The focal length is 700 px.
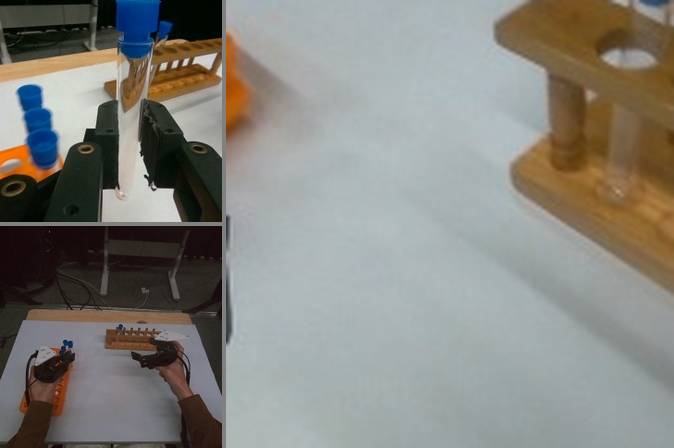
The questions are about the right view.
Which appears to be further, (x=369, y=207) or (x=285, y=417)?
(x=369, y=207)

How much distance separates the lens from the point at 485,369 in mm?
248

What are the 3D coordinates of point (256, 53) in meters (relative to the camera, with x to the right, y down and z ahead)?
(-0.109, -0.097, 0.398)

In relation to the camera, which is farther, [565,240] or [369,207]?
[369,207]

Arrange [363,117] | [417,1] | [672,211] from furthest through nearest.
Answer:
1. [417,1]
2. [363,117]
3. [672,211]

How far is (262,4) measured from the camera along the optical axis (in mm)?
432

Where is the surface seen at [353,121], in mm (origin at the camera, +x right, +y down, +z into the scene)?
(-47, -51, 346)

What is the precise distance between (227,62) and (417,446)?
195 mm

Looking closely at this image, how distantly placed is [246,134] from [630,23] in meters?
0.213

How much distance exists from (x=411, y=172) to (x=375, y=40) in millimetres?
110

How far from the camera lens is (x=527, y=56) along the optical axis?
23.2 cm

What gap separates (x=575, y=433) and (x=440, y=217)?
10.7 centimetres

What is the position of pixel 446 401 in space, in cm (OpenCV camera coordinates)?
(-0.1, 6.0, 24.3)

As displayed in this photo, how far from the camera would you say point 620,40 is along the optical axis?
226 mm

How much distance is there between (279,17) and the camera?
0.420m

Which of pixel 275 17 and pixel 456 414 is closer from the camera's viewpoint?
pixel 456 414

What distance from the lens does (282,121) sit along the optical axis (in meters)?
0.354

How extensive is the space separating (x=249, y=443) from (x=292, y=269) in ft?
0.236

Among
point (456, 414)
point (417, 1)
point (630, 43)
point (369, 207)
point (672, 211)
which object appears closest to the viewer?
point (630, 43)

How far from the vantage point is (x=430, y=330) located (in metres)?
0.262

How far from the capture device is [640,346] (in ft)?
0.800

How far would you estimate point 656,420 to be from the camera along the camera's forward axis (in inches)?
8.92

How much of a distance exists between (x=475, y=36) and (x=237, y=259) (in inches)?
6.86
